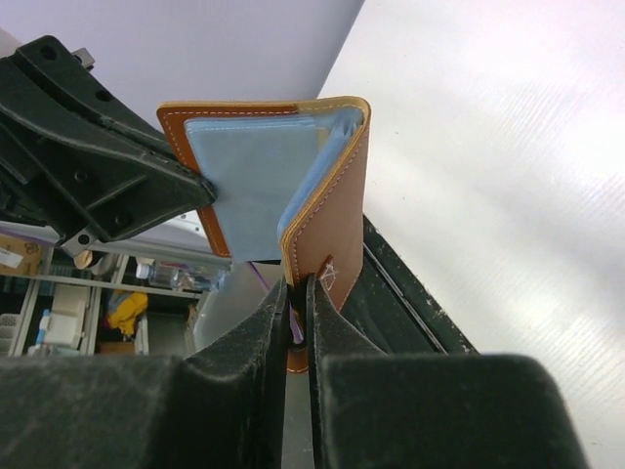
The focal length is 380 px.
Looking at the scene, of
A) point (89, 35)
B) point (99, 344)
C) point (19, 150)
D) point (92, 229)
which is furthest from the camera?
point (99, 344)

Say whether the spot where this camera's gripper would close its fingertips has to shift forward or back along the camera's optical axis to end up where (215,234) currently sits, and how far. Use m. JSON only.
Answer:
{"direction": "forward", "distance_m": 0.055}

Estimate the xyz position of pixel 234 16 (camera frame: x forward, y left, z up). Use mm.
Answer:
(615, 130, 357)

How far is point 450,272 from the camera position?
0.379 m

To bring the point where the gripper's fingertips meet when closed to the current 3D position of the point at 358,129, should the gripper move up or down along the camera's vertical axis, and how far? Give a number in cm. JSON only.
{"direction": "up", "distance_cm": 6.1}

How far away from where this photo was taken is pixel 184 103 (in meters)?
0.152

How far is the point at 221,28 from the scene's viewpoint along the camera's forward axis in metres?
0.619

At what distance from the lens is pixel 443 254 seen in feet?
1.279

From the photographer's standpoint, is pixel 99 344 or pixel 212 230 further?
pixel 99 344

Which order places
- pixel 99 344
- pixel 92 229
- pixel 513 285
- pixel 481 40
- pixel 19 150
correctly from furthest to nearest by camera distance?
pixel 99 344
pixel 481 40
pixel 513 285
pixel 92 229
pixel 19 150

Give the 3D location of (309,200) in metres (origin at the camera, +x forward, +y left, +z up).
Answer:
(0.136, 0.002, 0.013)

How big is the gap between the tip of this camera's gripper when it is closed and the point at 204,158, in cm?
7.0

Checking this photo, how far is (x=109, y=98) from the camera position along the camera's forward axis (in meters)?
0.199

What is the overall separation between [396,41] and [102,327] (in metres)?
2.604

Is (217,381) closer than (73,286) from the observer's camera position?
Yes

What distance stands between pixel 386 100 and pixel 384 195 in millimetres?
137

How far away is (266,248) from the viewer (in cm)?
20.9

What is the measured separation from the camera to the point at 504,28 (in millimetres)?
379

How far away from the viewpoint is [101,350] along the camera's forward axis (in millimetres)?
2365

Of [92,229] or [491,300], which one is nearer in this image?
[92,229]

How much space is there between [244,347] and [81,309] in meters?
2.834

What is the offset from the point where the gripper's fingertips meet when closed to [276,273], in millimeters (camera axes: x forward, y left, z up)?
(530, 62, -45)

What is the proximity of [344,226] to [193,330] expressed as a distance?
0.922 metres

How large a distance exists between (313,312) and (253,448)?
0.044 m

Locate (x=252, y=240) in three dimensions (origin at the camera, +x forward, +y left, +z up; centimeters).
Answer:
(20.5, 3.3, -0.2)

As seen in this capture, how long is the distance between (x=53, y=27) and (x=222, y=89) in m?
0.252

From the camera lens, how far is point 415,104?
0.467 metres
